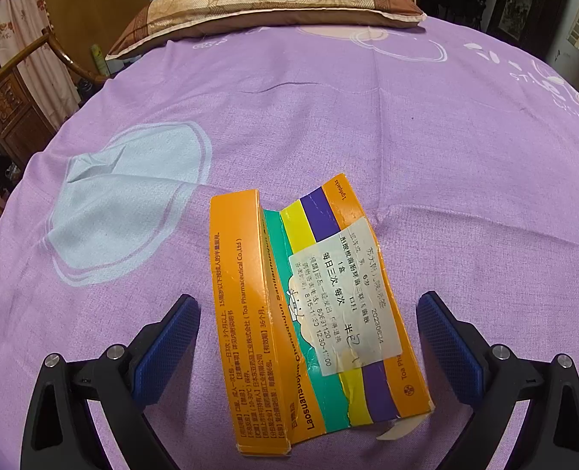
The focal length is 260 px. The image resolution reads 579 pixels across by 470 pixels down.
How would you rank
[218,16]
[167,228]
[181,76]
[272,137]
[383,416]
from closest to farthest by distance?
[383,416] → [167,228] → [272,137] → [181,76] → [218,16]

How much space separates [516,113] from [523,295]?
225mm

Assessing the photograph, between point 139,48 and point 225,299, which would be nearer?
point 225,299

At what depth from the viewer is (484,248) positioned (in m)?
0.116

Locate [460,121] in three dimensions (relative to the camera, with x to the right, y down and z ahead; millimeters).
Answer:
(146, -98, 179)

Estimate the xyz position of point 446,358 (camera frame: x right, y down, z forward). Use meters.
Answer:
(0.054, 0.045, 0.075)

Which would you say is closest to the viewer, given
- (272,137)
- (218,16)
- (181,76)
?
(272,137)

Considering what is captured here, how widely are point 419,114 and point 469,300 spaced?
15.5 centimetres

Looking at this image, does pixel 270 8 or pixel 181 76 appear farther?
pixel 270 8

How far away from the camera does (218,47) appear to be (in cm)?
30.2

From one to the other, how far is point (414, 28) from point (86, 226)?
571mm

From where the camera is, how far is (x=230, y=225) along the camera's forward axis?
10.2cm

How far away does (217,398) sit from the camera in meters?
0.094

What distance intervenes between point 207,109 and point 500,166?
24.4cm

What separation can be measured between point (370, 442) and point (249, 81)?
0.928 ft

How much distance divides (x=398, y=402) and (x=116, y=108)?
343 mm

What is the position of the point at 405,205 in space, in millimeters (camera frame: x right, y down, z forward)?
(61, -15, 130)

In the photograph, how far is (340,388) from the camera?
8.4 cm

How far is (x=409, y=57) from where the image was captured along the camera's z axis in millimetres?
258

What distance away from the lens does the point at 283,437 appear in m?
0.074

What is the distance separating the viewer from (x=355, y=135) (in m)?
0.168

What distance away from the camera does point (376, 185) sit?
0.471 feet

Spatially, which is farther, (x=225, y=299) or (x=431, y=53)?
(x=431, y=53)
